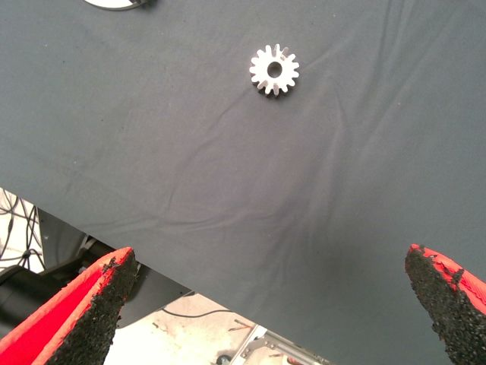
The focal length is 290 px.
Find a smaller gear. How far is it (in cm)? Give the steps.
Location: (274, 72)
Edge pixels: (258, 50), (288, 86)
Apparent span = √((288 − 258)² + (86 − 50)²) = 47 px
Actual span ≈ 4.9 cm
Depth = focal length × actual span ÷ apparent span = 290 × 4.9 ÷ 47 = 30.2 cm
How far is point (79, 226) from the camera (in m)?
0.37
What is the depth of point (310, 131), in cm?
34.4
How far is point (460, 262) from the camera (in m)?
0.37
